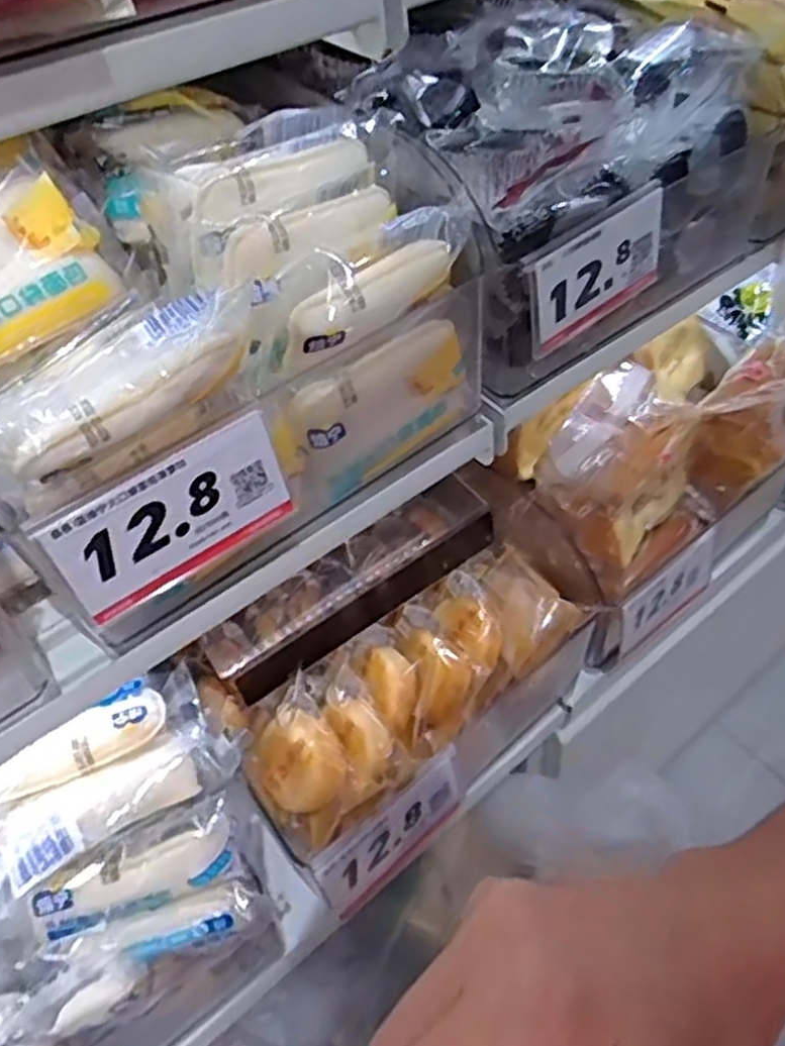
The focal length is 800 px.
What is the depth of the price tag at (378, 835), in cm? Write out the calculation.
Edge pixels: (322, 896), (458, 782)
Real size ≈ 10.3 cm
Size in pixels = sqrt((458 - 322)^2 + (896 - 782)^2) = 177 px
Depth = focal length * real size / size in pixels = 800 * 10.3 / 177 = 46.6 cm
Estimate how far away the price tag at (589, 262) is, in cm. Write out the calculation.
Edge pixels: (660, 187), (534, 359)
Real size ≈ 11.9 cm
Size in pixels = sqrt((660 - 534)^2 + (359 - 187)^2) = 213 px
Depth = focal length * real size / size in pixels = 800 * 11.9 / 213 = 44.7 cm
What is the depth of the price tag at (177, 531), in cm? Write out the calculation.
Edge pixels: (64, 581), (279, 461)
Real size ≈ 10.3 cm
Size in pixels = sqrt((279 - 64)^2 + (581 - 461)^2) = 246 px
Depth = focal length * real size / size in pixels = 800 * 10.3 / 246 = 33.5 cm
